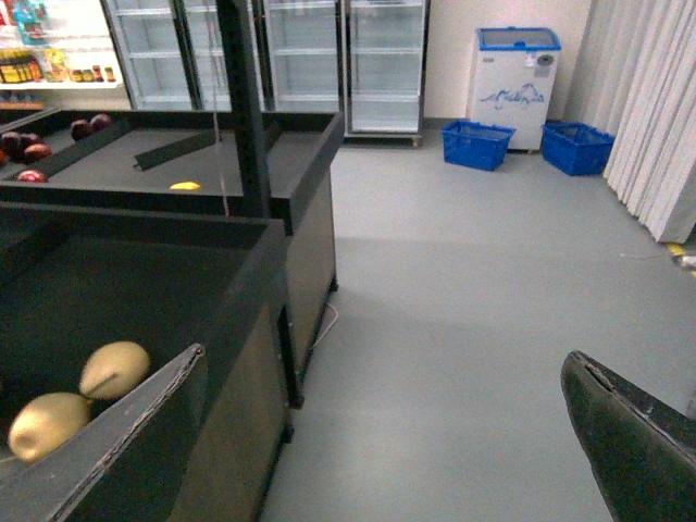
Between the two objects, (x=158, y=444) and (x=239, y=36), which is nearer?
(x=158, y=444)

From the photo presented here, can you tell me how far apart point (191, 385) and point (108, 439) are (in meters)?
0.022

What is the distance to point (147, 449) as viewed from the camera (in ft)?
0.246

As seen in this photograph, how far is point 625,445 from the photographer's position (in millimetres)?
80

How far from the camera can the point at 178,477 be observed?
3.42 inches

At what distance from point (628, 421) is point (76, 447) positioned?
95 mm

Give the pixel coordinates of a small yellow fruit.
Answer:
(186,185)

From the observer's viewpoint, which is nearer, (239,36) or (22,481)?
(22,481)

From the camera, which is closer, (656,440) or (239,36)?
(656,440)

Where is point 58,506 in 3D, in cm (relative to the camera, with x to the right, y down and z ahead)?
(-3.9, 3.2, 5.8)

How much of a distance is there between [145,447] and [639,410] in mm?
88

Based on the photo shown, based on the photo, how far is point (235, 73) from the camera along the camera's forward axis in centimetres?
82.0

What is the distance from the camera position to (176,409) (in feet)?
0.274

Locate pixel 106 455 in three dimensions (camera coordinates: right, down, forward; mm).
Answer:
(-37, 29, 66)

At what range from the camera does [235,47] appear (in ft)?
2.615

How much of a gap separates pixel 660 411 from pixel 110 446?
0.308ft

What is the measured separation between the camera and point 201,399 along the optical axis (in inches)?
3.81

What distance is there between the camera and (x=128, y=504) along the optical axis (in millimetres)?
71
